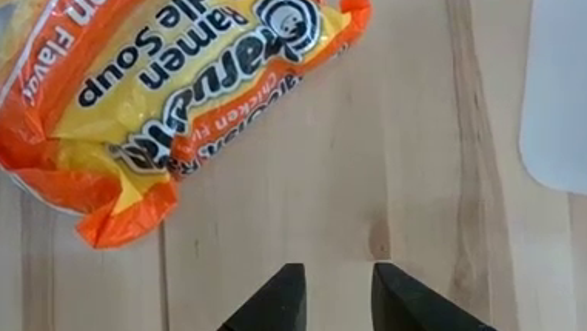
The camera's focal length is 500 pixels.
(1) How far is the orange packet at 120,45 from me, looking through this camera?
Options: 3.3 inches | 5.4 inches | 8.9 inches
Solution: 5.4 inches
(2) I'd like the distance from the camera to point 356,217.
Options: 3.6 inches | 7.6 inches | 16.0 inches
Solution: 7.6 inches
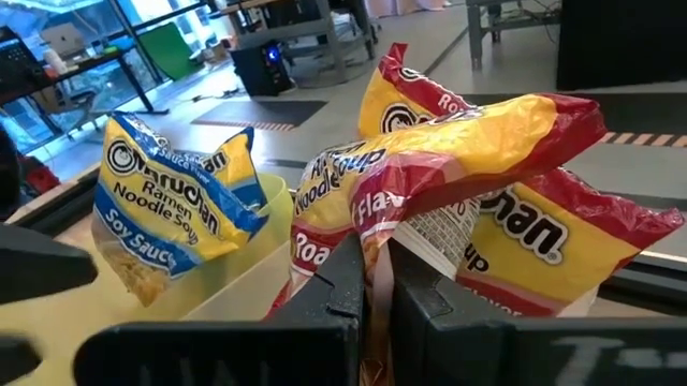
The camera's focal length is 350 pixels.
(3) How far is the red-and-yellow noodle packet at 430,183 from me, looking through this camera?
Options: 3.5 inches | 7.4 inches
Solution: 3.5 inches
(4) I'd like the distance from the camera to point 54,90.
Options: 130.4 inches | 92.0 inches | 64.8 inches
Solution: 130.4 inches
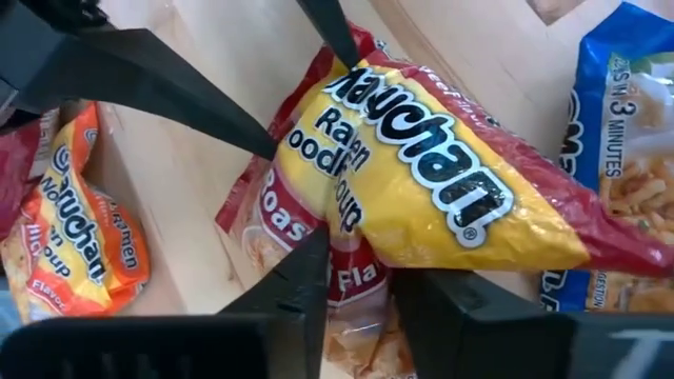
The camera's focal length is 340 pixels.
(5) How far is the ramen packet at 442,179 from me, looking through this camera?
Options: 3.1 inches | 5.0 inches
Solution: 3.1 inches
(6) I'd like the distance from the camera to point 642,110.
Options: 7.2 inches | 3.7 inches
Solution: 3.7 inches
